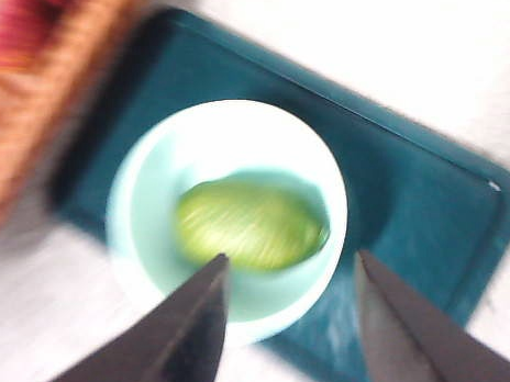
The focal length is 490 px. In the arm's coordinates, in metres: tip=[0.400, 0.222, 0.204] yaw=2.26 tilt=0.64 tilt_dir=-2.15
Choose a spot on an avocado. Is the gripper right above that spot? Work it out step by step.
Avocado: at (250, 226)
Going straight down, the gripper lands at: (354, 268)
Error right in the image ~ -0.047 m
Error up in the image ~ 0.020 m
Image right, in the arm's axes = (cos(yaw), sin(yaw)) = (cos(2.26), sin(2.26)) = (-0.636, 0.772)
Image up, in the arm's axes = (-sin(yaw), cos(yaw)) = (-0.772, -0.636)
Move = error right * image right + error up * image up = -0.047 * (-0.636, 0.772) + 0.020 * (-0.772, -0.636) = (0.014, -0.049) m
Target = tip + move = (0.400, 0.222) + (0.014, -0.049) = (0.414, 0.173) m
Length of the move = sqrt(0.014**2 + (-0.049)**2) = 0.051 m
Lined up (within 0.02 m)? 0.051 >= 0.02, so no
